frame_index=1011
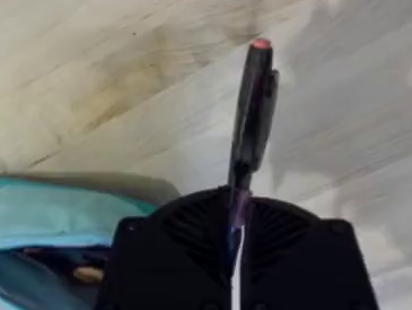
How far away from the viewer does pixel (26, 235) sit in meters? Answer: 0.338
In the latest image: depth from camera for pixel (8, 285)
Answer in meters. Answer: 0.341
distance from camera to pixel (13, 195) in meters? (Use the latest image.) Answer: 0.379
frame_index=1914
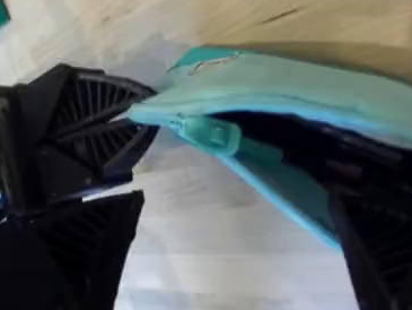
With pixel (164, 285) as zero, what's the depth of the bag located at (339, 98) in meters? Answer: -0.267
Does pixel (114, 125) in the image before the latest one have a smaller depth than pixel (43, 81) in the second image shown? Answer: nope
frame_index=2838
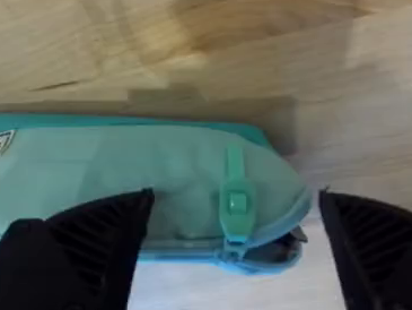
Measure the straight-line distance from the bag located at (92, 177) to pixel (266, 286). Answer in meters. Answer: 0.172
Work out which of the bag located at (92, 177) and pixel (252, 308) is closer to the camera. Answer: bag located at (92, 177)
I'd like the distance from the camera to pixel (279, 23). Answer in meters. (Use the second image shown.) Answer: 0.288
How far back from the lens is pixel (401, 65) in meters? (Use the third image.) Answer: 0.242
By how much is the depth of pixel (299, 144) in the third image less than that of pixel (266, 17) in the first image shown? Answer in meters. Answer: 0.046
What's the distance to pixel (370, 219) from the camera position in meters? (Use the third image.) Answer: 0.149
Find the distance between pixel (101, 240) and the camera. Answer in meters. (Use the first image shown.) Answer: 0.337
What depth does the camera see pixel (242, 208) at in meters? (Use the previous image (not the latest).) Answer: 0.360
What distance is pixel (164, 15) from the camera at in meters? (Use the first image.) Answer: 0.336
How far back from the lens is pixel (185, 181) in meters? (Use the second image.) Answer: 0.391
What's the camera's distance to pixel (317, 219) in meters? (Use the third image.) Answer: 0.293
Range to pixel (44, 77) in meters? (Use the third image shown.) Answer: 0.267
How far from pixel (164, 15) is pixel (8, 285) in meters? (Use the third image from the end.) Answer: 0.251
